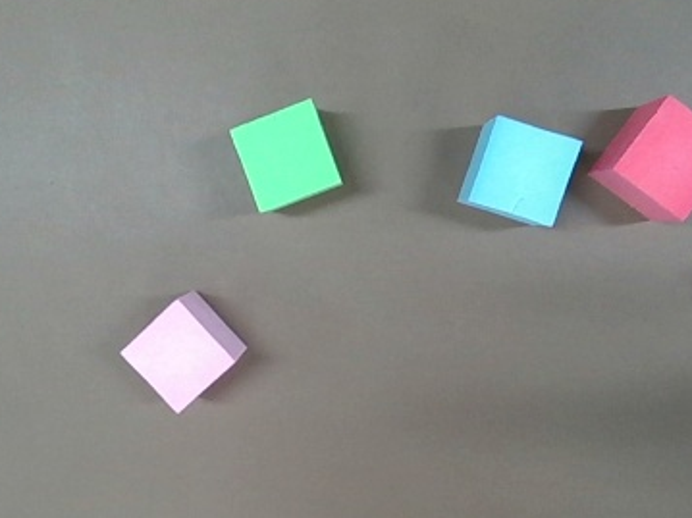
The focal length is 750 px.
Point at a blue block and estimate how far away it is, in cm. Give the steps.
Pixel: (523, 162)
Opposite edges: (474, 156), (566, 186)
Apparent size = √((566 - 474)² + (186 - 156)²) = 97 px
Real size ≈ 6.5 cm
Distance = focal length × real size / apparent size = 750 × 6.5 / 97 = 50.3 cm
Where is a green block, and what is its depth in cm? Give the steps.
Pixel: (282, 147)
Opposite edges: (271, 115), (302, 200)
Apparent size = √((302 - 271)² + (200 - 115)²) = 90 px
Real size ≈ 6.1 cm
Distance = focal length × real size / apparent size = 750 × 6.1 / 90 = 50.8 cm
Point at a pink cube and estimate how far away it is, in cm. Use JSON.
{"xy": [667, 156], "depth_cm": 49.7}
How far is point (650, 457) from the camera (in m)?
0.595
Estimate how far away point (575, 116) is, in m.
0.552
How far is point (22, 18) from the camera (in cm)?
55.9
